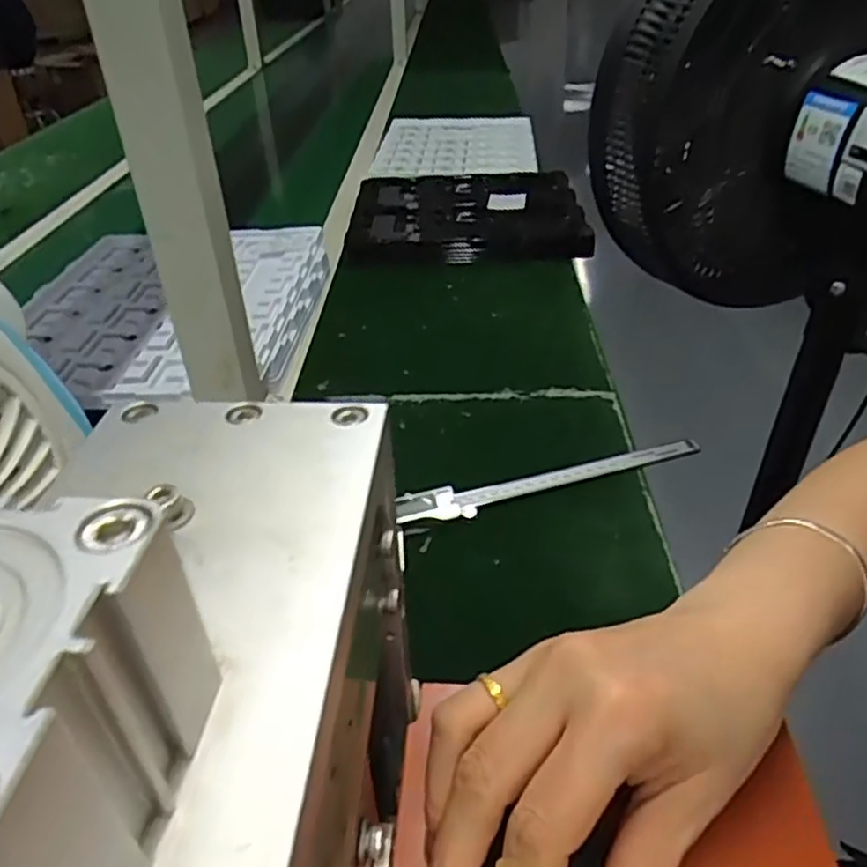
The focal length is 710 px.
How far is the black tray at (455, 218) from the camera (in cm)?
99.9
